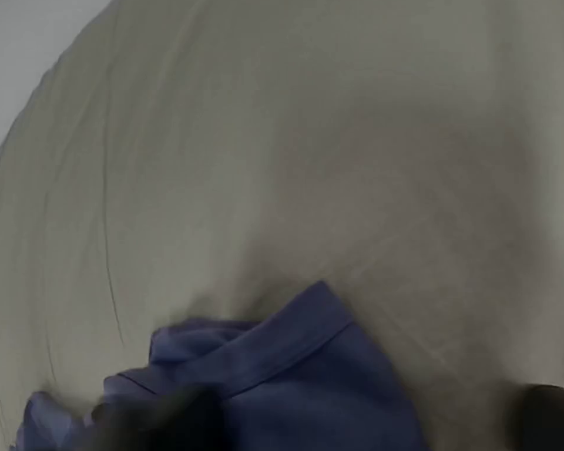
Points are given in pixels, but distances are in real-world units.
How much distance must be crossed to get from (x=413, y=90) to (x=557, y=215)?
82mm

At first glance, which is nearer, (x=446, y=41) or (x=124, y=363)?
(x=446, y=41)

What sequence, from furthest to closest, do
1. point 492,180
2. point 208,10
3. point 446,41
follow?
1. point 208,10
2. point 446,41
3. point 492,180

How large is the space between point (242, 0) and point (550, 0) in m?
0.22

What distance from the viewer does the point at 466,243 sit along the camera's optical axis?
4.14 inches

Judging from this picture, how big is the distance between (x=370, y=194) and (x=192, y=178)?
0.10m

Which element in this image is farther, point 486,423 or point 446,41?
point 446,41

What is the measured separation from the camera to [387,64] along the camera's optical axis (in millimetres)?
144

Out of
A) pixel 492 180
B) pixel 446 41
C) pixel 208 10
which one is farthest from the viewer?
pixel 208 10

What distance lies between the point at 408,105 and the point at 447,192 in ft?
0.15

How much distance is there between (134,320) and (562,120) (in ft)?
0.76

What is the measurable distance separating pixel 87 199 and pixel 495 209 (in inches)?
10.79

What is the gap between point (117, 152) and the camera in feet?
0.78

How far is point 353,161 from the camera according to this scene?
0.448 ft

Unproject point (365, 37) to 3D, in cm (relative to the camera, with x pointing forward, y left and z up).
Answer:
(15.6, -3.8, 10.1)

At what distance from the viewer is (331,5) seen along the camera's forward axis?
0.18 meters

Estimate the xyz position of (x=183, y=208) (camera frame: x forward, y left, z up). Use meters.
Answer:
(0.179, 0.054, 0.009)

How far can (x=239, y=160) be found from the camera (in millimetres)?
169

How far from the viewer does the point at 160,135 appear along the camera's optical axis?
0.21 m

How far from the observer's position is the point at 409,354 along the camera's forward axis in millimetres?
104

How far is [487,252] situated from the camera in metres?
0.10

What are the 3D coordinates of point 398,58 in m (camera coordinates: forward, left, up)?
(0.142, -0.052, 0.082)
